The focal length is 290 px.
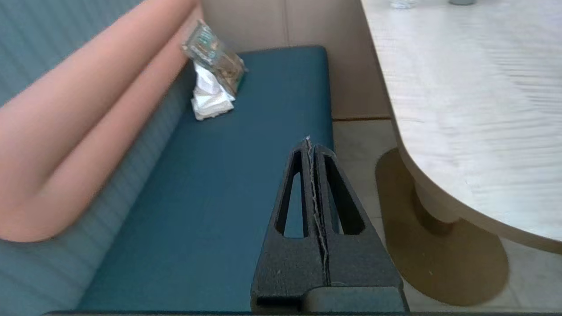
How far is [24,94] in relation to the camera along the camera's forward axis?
0.518m

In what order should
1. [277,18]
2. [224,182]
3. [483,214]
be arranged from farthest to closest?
[277,18]
[224,182]
[483,214]

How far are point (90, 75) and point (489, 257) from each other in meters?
1.380

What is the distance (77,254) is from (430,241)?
1163 millimetres

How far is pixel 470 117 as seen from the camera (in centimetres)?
40.3

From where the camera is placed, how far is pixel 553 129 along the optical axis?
368 mm

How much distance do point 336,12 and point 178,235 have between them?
119.1 centimetres

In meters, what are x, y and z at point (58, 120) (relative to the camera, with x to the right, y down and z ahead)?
(-0.423, -0.071, 0.551)

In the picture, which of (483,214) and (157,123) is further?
(157,123)

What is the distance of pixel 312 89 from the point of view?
109.2cm

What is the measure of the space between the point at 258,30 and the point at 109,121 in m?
0.977

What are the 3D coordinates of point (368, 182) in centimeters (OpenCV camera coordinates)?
(43.8, 12.0, 145.7)

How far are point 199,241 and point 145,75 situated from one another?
0.482 meters

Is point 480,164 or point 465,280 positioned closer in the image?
point 480,164

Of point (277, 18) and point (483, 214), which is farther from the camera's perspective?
point (277, 18)

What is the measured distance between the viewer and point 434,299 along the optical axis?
98.6 cm

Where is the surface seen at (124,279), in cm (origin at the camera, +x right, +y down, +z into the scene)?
(-34.2, 26.7, 63.1)

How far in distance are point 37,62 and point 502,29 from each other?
2.998ft

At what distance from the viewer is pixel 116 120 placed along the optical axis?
68.9cm

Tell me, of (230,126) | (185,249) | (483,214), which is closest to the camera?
(483,214)

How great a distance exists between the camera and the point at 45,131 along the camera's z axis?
0.526m

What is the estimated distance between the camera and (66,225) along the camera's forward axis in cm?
56.2

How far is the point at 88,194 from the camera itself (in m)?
0.595
